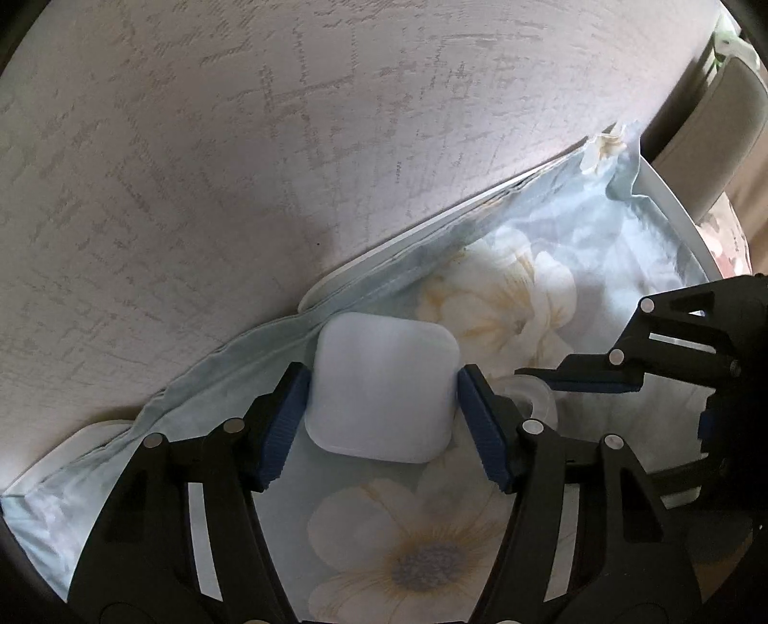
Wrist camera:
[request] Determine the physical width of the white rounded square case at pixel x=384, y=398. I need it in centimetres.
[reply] Roughly 5.5 cm.
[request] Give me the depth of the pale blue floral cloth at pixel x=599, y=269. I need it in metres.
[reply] 0.162 m from the camera.
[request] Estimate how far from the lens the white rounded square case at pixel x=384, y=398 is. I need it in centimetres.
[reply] Approximately 10.4 cm.
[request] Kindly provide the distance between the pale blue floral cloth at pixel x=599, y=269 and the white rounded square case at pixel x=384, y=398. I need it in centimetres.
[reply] They're about 17.1 cm apart.
